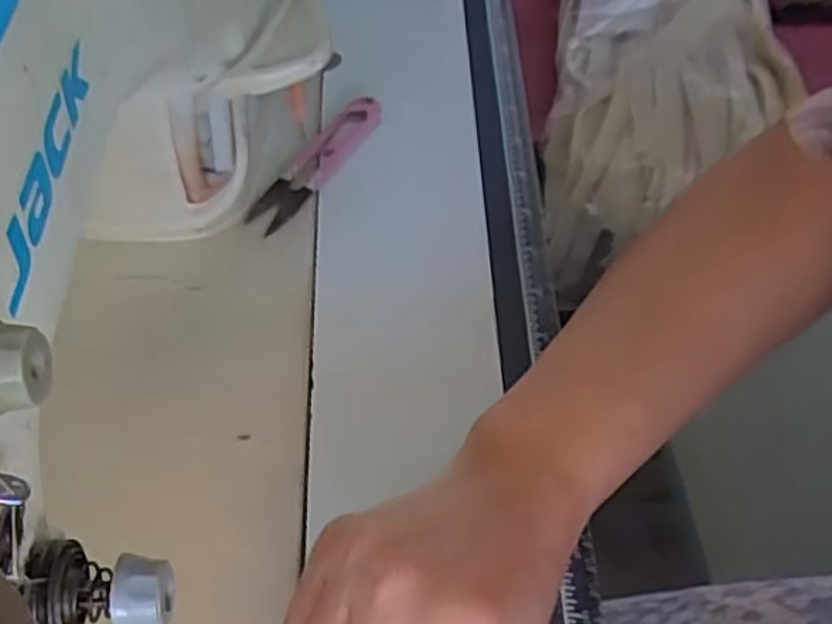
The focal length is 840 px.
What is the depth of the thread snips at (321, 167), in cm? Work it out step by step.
Endpoints: (368, 96), (249, 223)
True size: about 9.0 cm
Apparent size = sqrt((368 - 249)^2 + (223 - 96)^2) = 174 px
Depth = focal length * true size / apparent size = 840 * 9.0 / 174 = 43.4 cm
